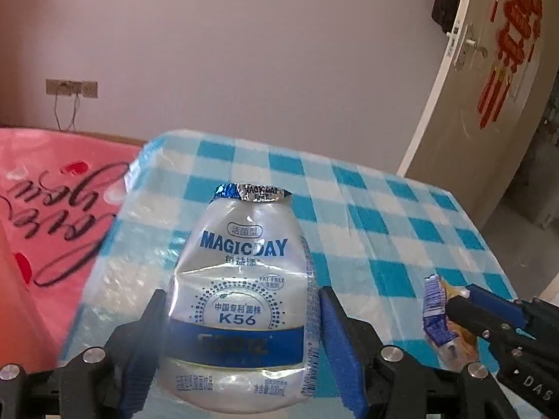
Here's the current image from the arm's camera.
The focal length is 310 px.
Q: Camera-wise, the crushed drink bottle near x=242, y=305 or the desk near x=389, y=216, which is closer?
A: The crushed drink bottle
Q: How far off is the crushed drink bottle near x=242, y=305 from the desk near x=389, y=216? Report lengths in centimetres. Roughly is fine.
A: 40 cm
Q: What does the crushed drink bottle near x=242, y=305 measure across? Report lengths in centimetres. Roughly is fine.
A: 5 cm
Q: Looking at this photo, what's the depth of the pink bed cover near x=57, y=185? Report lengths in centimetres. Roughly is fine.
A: 49 cm
